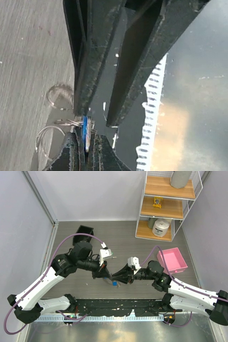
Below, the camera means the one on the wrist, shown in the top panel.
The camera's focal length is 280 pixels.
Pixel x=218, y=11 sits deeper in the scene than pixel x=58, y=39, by 12 centimeters.
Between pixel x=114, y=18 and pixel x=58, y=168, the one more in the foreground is pixel x=58, y=168.
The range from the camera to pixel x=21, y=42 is 41 centimeters.
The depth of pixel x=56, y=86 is 42 centimeters.
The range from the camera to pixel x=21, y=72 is 41 centimeters.
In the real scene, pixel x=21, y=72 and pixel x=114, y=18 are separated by 31 centimeters, point to point.
